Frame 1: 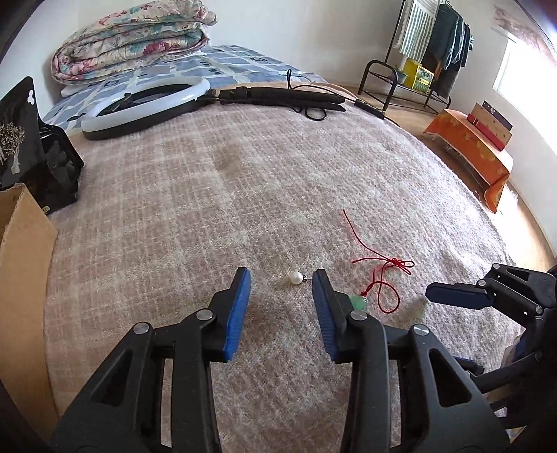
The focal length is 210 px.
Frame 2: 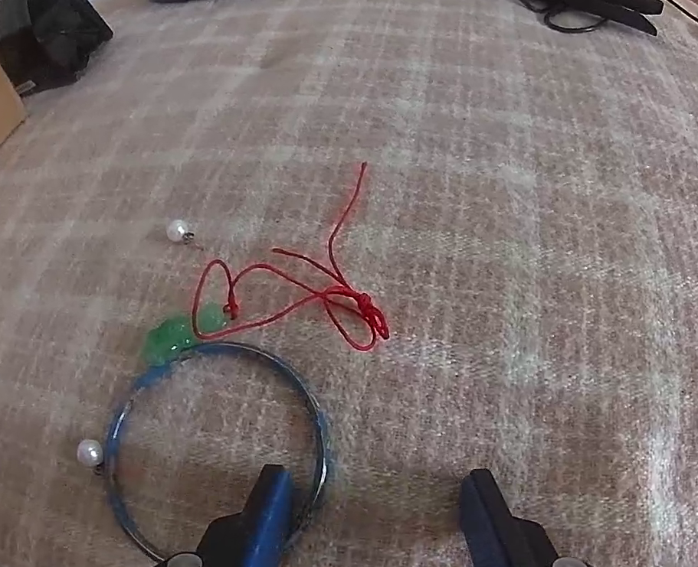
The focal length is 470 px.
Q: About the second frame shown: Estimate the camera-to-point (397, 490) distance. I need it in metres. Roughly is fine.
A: about 0.12 m
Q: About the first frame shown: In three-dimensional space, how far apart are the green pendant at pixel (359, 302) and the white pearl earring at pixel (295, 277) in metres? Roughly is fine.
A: about 0.05 m
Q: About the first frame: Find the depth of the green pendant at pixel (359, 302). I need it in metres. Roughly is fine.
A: about 0.13 m
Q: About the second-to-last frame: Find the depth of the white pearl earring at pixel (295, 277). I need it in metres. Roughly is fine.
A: about 0.14 m
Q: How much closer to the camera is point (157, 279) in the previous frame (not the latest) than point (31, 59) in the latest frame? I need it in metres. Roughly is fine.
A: 0.15 m
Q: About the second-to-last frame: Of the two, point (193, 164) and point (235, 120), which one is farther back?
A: point (235, 120)
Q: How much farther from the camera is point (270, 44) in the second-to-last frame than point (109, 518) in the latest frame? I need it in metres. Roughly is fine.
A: 1.04 m
